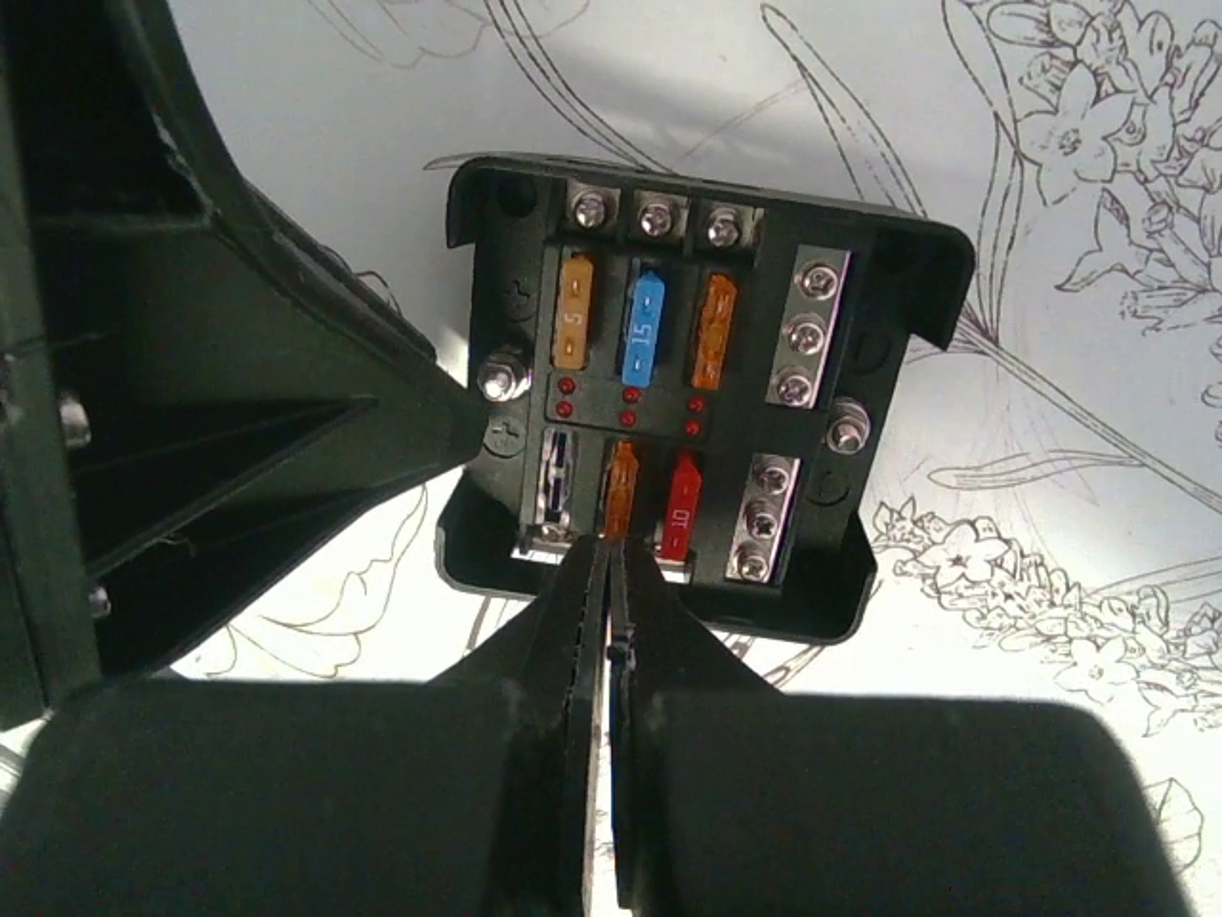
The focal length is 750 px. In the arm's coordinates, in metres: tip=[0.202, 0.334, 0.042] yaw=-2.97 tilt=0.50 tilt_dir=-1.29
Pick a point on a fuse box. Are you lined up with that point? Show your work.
Fuse box: at (690, 342)
Spot straight below the gripper: (602, 483)
Offset right in the image ≈ 0.019 m
Offset up in the image ≈ 0.042 m
Image right, in the arm's axes = (cos(yaw), sin(yaw)) = (cos(-2.97), sin(-2.97)) = (-0.985, -0.171)
Image up, in the arm's axes = (-sin(yaw), cos(yaw)) = (0.171, -0.985)
Move = offset right × image right + offset up × image up = 0.019 × (-0.985, -0.171) + 0.042 × (0.171, -0.985) = (-0.012, -0.045) m
Goal = tip + move = (0.202, 0.334) + (-0.012, -0.045) = (0.190, 0.289) m
Distance to move = √((-0.012)² + (-0.045)²) = 0.047 m
Lined up (within 0.02 m)? 0.047 ≥ 0.02, so no
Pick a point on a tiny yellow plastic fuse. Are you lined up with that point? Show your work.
Tiny yellow plastic fuse: at (621, 476)
Spot straight below the gripper: (602, 483)
Offset right in the image ≈ 0.006 m
Offset up in the image ≈ 0.016 m
Image right, in the arm's axes = (cos(yaw), sin(yaw)) = (cos(-2.97), sin(-2.97)) = (-0.985, -0.171)
Image up, in the arm's axes = (-sin(yaw), cos(yaw)) = (0.171, -0.985)
Move = offset right × image right + offset up × image up = 0.006 × (-0.985, -0.171) + 0.016 × (0.171, -0.985) = (-0.003, -0.017) m
Goal = tip + move = (0.202, 0.334) + (-0.003, -0.017) = (0.199, 0.317) m
Distance to move = √((-0.003)² + (-0.017)²) = 0.017 m
Lined up (within 0.02 m)? 0.017 < 0.02, so yes
